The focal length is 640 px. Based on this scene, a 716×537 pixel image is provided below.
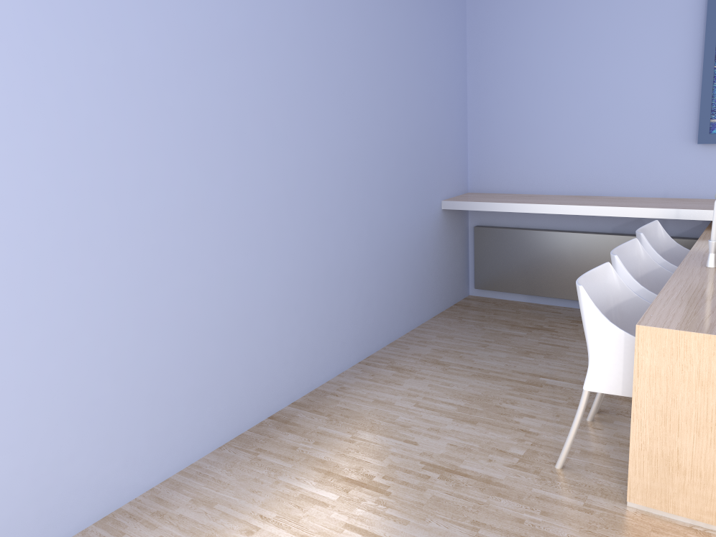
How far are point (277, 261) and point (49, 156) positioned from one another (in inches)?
50.0

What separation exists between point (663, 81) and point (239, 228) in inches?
115

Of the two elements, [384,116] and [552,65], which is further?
[552,65]

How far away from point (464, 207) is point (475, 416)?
6.02 feet

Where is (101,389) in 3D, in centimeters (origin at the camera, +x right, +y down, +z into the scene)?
(-98, 46, 244)

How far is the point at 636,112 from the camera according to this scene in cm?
422

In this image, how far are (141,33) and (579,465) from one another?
8.15 feet

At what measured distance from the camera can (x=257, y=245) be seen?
3085 mm

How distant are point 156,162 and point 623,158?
125 inches

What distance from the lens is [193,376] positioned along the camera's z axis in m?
2.82

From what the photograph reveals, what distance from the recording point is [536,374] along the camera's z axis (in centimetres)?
361

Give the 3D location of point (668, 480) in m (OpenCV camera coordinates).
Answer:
(1.12, 0.76, 2.30)

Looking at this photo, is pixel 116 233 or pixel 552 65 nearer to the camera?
pixel 116 233

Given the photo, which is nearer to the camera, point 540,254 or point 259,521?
point 259,521

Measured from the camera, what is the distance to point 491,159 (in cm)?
485

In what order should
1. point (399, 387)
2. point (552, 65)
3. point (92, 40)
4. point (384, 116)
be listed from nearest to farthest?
point (92, 40)
point (399, 387)
point (384, 116)
point (552, 65)

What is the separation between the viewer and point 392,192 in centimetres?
407

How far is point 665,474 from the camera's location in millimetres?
2297

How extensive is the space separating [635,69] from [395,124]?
163 cm

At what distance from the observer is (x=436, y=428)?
3.06m

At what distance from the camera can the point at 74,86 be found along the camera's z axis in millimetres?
2237

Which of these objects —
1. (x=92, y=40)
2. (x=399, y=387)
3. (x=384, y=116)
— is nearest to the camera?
(x=92, y=40)

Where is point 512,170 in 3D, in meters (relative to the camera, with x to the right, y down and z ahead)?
(1.16, -0.73, 4.78)
